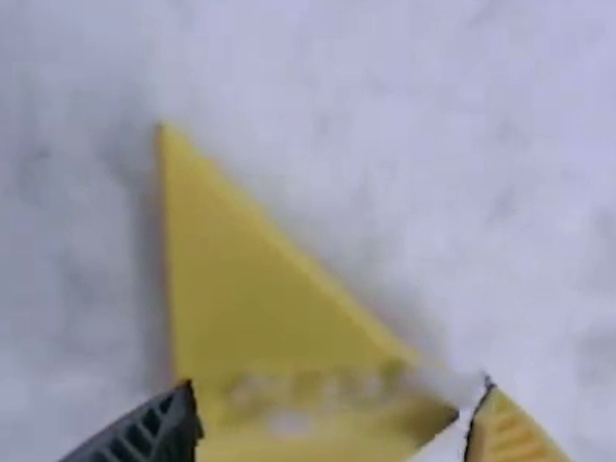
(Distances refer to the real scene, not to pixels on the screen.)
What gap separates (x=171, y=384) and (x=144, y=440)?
1.6 cm

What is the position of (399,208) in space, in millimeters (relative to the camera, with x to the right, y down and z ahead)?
(15, -4, 120)

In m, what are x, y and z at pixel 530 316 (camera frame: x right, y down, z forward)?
(0.039, 0.015, 0.127)

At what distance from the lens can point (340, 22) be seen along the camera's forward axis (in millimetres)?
112

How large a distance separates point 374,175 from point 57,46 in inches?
2.12

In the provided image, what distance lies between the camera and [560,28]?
0.381ft

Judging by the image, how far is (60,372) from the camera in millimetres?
120

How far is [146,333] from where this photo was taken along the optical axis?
12.0cm

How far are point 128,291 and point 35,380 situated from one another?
0.079ft

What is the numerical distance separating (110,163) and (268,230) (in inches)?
1.10

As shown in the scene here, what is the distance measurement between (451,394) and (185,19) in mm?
78

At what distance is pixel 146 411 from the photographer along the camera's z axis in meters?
0.110

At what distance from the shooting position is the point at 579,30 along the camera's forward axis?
117 millimetres

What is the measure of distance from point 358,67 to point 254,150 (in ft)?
0.068

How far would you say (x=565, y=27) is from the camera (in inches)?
4.58

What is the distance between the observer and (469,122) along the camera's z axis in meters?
0.118

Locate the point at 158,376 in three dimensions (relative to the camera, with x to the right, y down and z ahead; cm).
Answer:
(-2.6, 2.6, 12.2)

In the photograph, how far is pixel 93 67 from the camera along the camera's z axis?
109 mm
